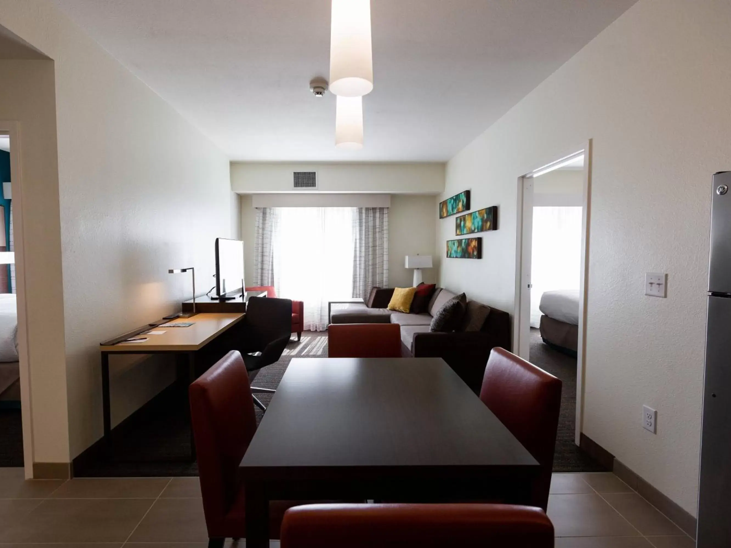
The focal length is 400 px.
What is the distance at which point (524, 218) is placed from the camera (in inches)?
141

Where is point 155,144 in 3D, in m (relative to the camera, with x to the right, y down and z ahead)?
(-1.74, -1.07, 3.21)

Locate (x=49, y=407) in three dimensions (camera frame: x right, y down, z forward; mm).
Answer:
(-1790, 755, 2178)

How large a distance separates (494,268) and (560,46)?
6.78 feet

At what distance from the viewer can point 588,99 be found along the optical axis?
100 inches

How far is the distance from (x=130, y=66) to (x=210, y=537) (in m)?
3.00

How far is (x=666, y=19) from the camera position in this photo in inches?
76.5

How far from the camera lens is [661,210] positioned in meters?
2.00

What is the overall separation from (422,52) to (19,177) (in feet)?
8.22

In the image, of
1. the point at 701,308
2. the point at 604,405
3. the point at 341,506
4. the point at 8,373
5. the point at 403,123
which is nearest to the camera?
the point at 341,506

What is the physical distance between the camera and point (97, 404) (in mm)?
2459

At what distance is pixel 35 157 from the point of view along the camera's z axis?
209 cm

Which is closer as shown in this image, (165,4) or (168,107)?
(165,4)

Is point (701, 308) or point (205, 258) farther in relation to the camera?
point (205, 258)

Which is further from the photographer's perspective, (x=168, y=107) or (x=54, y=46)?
(x=168, y=107)

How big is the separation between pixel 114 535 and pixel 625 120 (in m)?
3.31

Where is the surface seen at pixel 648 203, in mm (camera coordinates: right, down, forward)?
(1433, -358, 2075)

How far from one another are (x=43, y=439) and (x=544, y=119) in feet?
13.0

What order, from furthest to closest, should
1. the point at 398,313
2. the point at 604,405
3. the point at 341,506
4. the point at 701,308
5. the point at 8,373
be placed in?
the point at 398,313
the point at 8,373
the point at 604,405
the point at 701,308
the point at 341,506

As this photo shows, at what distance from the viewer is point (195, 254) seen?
4.21 m

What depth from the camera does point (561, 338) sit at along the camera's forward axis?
4.76 metres

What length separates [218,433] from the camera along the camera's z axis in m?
1.24

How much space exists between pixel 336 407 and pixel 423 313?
4.26 m
